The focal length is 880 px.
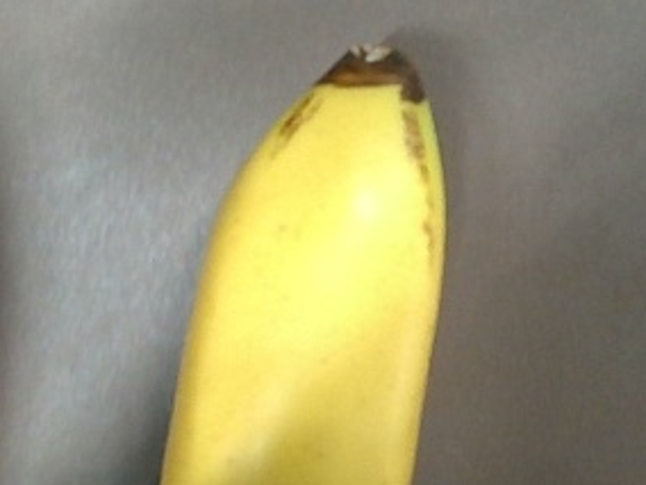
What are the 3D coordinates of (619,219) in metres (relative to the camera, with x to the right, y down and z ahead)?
(0.052, -0.004, 0.152)

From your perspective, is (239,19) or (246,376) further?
(239,19)

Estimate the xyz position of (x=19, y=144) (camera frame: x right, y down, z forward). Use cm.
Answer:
(-5.4, -1.7, 15.6)

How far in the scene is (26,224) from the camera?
0.519 feet

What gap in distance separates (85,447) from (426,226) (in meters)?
0.081

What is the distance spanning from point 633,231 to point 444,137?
0.037 meters

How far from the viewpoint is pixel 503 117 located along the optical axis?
0.151 meters

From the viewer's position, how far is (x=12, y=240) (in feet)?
0.521

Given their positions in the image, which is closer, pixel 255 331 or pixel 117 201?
pixel 255 331

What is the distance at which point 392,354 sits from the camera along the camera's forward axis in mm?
123

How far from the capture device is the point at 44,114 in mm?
155

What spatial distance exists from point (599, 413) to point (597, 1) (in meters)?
0.072

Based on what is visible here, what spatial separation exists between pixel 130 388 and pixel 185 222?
0.032 m

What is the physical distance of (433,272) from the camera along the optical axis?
0.414 feet

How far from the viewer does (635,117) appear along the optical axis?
0.150 meters

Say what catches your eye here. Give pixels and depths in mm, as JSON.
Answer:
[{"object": "banana", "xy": [294, 404], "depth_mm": 121}]

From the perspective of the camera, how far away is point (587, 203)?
0.152 m

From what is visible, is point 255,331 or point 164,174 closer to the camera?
point 255,331
